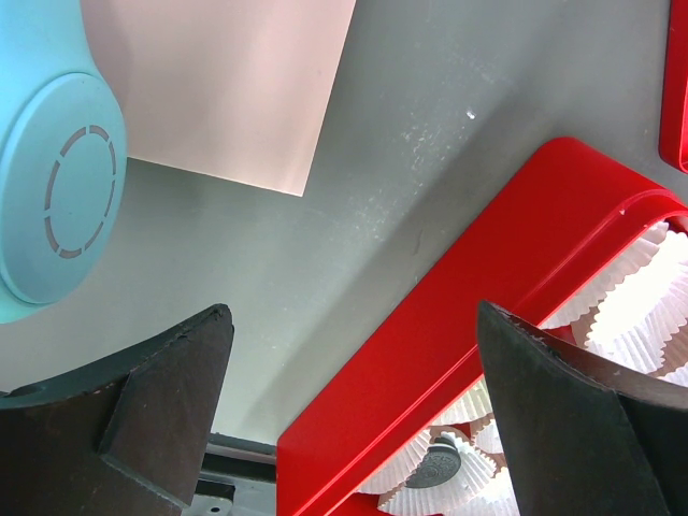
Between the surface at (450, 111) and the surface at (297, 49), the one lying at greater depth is the surface at (450, 111).
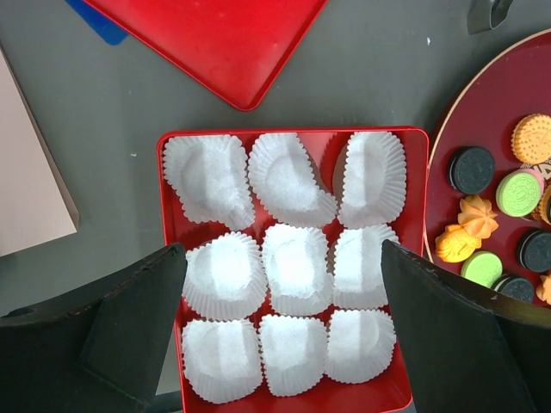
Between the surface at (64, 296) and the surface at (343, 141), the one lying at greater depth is the surface at (343, 141).
